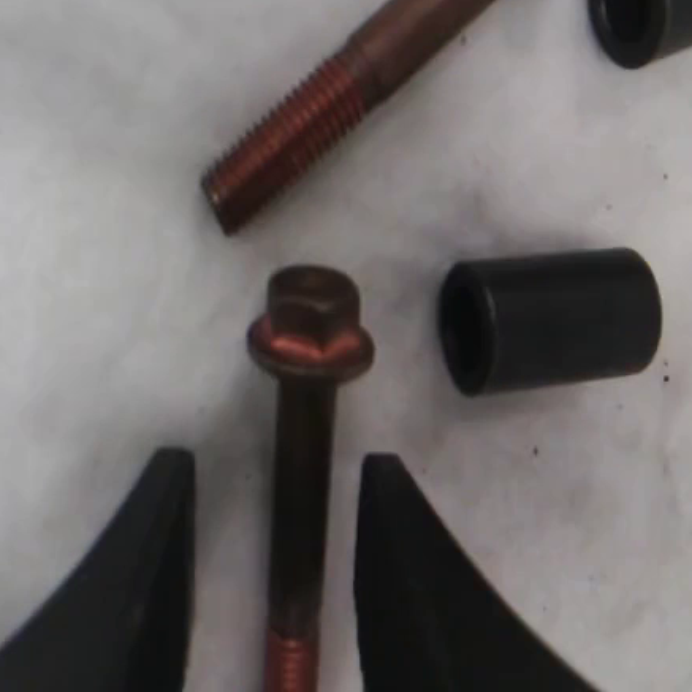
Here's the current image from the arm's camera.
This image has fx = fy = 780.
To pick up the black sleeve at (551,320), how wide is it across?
Roughly 2 cm.
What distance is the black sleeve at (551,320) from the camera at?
Roughly 11 cm.
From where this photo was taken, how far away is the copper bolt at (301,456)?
Roughly 11 cm.
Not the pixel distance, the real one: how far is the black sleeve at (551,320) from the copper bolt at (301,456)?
Roughly 4 cm.
